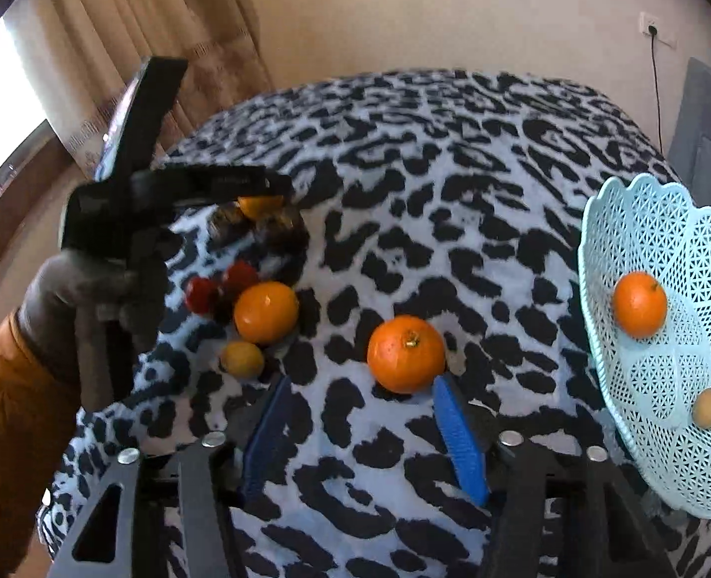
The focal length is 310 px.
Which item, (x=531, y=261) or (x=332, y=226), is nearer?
(x=531, y=261)

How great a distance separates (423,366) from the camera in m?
0.138

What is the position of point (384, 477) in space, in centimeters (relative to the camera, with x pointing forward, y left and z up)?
(13.5, -1.5, -9.5)

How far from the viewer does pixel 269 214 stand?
0.748ft

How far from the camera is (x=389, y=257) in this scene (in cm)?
20.6

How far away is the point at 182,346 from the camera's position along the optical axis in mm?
208

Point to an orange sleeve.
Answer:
(10,425)

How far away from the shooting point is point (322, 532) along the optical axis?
12.1 centimetres

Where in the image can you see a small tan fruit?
(708,407)

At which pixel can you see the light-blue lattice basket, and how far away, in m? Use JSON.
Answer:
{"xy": [613, 216], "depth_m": 0.140}

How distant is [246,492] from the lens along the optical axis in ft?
0.202

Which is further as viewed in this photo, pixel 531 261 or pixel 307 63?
pixel 307 63

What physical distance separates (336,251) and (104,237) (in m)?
0.154

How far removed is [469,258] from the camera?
0.191m

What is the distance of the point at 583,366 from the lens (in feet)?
0.445

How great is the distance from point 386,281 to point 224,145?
34.0 centimetres

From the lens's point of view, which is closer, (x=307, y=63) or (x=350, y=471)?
(x=350, y=471)

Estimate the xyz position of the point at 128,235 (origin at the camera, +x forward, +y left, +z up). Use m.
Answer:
(0.125, 0.118, 0.029)

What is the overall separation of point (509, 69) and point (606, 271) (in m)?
1.066

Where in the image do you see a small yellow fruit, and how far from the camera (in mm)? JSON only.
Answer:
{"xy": [242, 359], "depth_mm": 169}

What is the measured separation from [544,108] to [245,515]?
0.480 meters
